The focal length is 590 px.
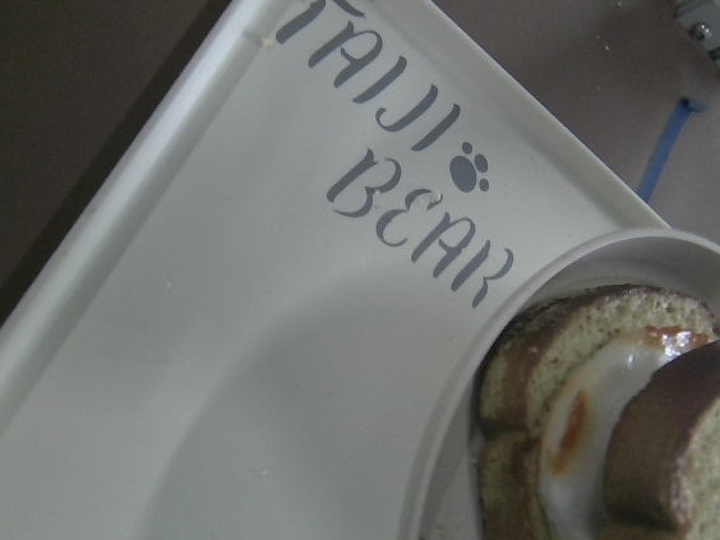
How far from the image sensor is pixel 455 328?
0.747 feet

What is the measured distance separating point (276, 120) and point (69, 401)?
0.108 m

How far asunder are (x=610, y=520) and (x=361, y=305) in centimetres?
10.1

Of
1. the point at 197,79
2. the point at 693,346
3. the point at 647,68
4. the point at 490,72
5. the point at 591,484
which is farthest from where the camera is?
the point at 647,68

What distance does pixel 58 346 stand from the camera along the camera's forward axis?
0.165m

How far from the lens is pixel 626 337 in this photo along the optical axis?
0.165 m

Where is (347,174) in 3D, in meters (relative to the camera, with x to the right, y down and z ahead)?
(-0.004, -0.034, 0.212)

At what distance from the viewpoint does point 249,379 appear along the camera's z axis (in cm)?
19.1

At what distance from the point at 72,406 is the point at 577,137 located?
22.4cm

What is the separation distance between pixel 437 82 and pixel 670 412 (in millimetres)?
145

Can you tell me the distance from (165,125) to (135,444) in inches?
3.81

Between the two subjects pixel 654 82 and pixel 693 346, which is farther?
pixel 654 82

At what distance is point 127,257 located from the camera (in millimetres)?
177

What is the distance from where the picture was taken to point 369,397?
0.209 m

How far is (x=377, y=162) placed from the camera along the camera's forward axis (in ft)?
0.712

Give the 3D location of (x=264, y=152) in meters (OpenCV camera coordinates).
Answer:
(-0.032, -0.039, 0.199)

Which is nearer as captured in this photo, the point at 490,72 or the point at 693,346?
the point at 693,346

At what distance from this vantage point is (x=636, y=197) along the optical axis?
0.861 ft

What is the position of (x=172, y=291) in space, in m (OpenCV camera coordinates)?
(-0.057, 0.007, 0.182)

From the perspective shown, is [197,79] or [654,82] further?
[654,82]

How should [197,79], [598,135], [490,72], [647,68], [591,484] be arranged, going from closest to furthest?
[591,484], [197,79], [490,72], [598,135], [647,68]

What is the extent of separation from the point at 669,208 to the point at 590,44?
0.087 m

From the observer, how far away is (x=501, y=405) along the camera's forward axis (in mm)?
163
